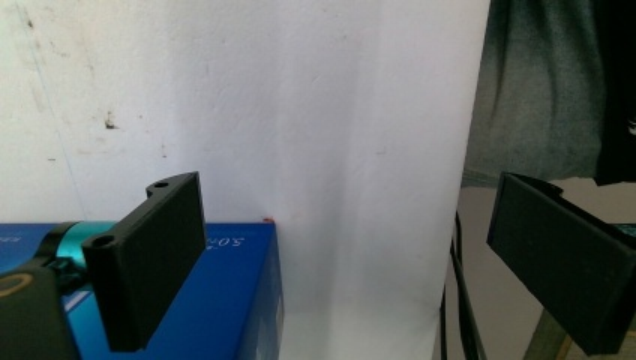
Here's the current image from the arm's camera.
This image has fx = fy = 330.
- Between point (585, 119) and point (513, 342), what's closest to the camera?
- Point (585, 119)
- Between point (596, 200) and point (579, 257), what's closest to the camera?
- Point (579, 257)
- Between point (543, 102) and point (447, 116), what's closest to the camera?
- Point (447, 116)
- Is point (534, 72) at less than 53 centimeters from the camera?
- Yes
